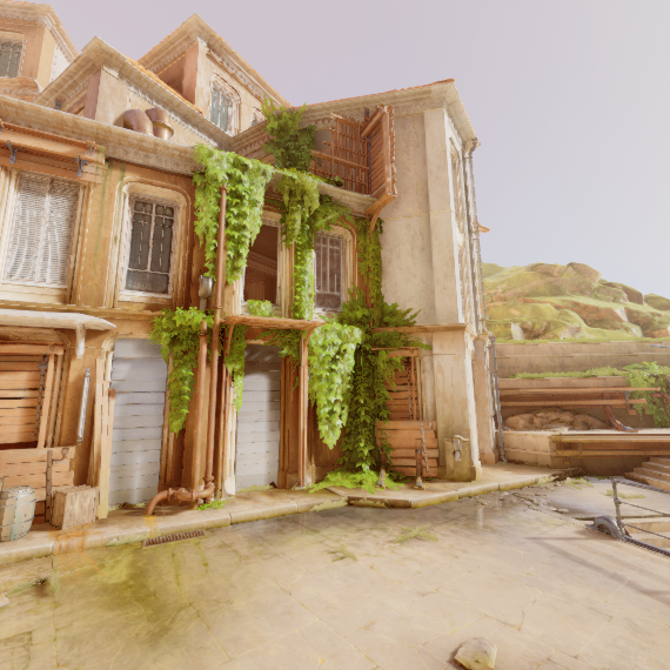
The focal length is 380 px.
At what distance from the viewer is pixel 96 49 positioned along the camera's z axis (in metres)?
11.3

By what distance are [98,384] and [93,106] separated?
8616mm

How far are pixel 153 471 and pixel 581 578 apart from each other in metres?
8.79

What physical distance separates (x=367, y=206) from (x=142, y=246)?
278 inches

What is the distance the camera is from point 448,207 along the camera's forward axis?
12189 millimetres

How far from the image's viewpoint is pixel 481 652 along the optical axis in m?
3.91

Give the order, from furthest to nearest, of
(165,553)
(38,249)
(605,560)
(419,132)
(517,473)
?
(419,132)
(517,473)
(38,249)
(165,553)
(605,560)

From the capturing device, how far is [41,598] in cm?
542

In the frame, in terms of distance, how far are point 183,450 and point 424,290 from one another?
8.30 m

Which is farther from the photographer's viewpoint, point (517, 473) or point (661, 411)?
point (661, 411)

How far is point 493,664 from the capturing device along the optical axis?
12.4ft

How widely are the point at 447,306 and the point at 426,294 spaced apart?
80cm

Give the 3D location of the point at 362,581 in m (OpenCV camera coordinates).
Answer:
(0.41, 3.55, 5.57)

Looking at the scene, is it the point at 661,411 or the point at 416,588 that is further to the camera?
the point at 661,411

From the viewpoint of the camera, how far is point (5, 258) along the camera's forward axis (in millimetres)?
8659

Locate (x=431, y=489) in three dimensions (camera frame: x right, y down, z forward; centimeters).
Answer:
(255, 400, 986)

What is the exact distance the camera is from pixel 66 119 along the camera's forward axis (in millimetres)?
8871

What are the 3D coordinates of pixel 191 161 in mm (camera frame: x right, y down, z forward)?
(-3918, -4769, 10293)

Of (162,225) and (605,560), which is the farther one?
(162,225)

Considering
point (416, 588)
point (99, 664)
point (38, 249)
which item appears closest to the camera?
point (99, 664)

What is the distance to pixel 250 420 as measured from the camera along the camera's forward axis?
10.5m

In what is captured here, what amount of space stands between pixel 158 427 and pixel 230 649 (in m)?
6.27

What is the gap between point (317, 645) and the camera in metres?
4.21
